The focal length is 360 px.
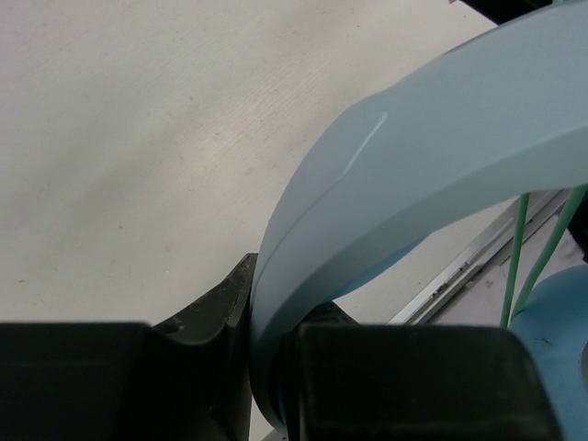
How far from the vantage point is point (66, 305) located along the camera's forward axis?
318 mm

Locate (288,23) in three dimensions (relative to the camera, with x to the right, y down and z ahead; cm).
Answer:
(0.2, -18.8, 33.6)

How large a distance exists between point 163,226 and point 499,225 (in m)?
0.347

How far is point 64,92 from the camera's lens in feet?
1.006

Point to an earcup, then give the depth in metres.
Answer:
(555,321), 0.155 metres

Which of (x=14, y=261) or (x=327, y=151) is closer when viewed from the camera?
(x=327, y=151)

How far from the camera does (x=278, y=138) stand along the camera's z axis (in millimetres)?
342

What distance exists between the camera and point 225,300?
91mm

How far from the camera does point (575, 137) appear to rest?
1.88 inches

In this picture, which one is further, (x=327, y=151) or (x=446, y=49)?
(x=446, y=49)

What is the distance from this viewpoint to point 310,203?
0.074 meters

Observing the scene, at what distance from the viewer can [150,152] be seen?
322 mm

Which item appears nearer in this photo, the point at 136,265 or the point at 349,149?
the point at 349,149

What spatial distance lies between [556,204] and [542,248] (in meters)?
0.050

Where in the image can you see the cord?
(516, 258)

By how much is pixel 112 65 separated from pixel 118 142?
2.63 inches

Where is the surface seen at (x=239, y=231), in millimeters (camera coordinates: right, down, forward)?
(-45, 7, 341)

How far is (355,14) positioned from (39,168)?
1.057ft

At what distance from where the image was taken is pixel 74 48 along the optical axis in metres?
0.306

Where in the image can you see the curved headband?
(413,119)
